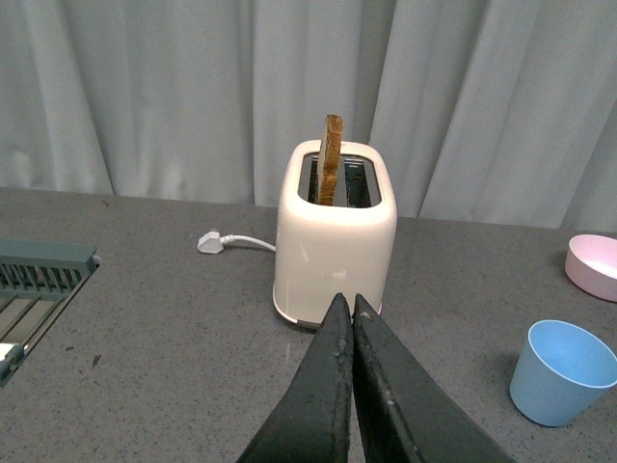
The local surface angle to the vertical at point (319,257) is 2°.
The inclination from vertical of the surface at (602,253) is 40°.
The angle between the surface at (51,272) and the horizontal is 90°.
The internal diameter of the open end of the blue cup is 7.0 cm.
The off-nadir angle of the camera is 58°.
